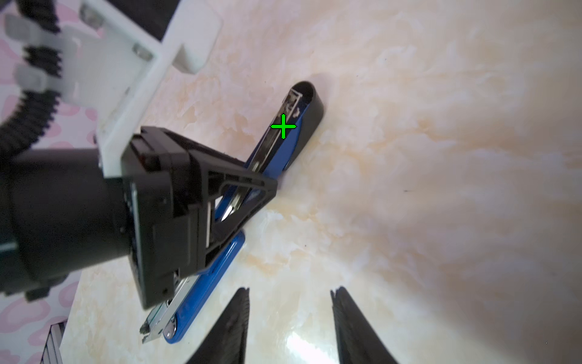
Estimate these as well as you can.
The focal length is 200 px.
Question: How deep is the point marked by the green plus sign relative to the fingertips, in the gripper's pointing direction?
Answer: 9.8 cm

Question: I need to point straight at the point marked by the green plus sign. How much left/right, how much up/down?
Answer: left by 0.2 cm, up by 5.3 cm

